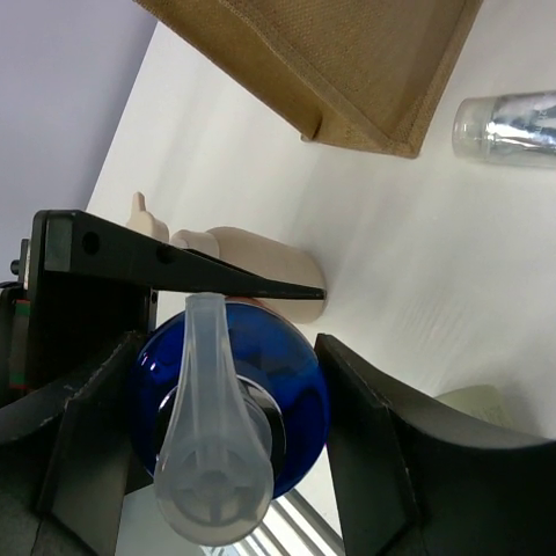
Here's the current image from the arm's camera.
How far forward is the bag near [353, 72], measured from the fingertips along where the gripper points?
278mm

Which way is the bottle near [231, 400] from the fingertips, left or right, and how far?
right 1mm

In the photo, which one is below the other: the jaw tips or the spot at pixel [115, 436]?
the spot at pixel [115, 436]

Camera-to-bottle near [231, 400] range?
81mm

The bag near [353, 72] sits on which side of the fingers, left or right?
right

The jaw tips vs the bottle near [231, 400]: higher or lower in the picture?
higher

